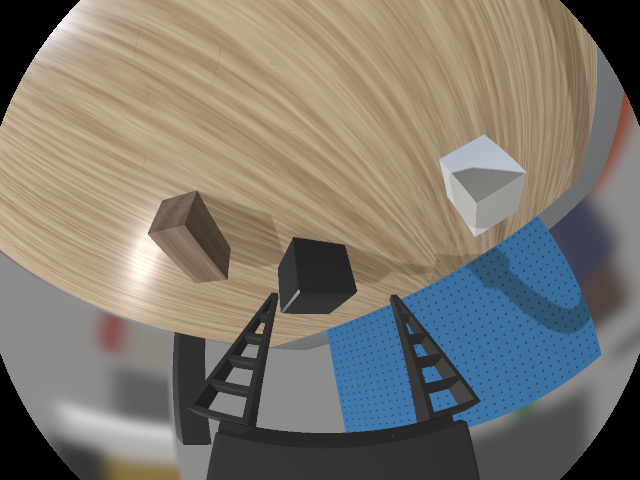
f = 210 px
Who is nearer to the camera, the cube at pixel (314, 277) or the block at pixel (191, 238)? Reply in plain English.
Looking at the cube at pixel (314, 277) and the block at pixel (191, 238), what sits nearer the lens is the block.
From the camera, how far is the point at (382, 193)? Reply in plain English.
The distance between the lens and the point at (382, 193) is 142 mm.
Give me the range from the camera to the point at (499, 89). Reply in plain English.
The photo places the point at (499, 89) at a depth of 76 mm.
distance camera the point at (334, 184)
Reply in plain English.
The depth of the point at (334, 184) is 130 mm.
